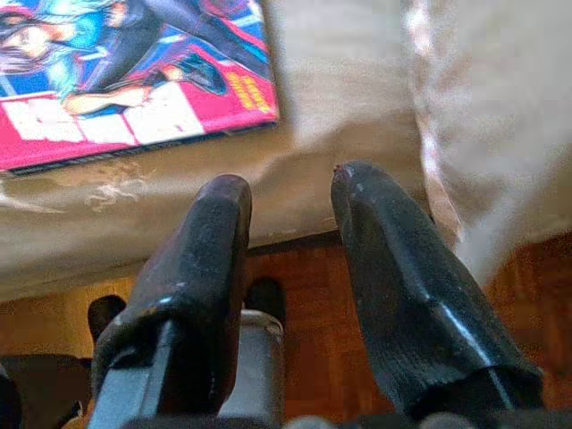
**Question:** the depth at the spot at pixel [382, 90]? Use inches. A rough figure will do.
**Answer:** Seen from the camera, the spot at pixel [382, 90] lies at a depth of 9 inches.

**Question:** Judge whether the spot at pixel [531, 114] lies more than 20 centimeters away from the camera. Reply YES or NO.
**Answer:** NO.

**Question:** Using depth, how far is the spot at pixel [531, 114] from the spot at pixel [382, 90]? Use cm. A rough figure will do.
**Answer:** The real-world distance between the spot at pixel [531, 114] and the spot at pixel [382, 90] is approximately 10 centimeters.

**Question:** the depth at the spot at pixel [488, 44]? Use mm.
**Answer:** In camera coordinates, the spot at pixel [488, 44] has a depth of 163 millimeters.

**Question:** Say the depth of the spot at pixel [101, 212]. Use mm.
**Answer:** The depth of the spot at pixel [101, 212] is 268 millimeters.

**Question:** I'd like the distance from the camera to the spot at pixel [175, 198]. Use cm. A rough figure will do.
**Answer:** The depth of the spot at pixel [175, 198] is 26 centimeters.

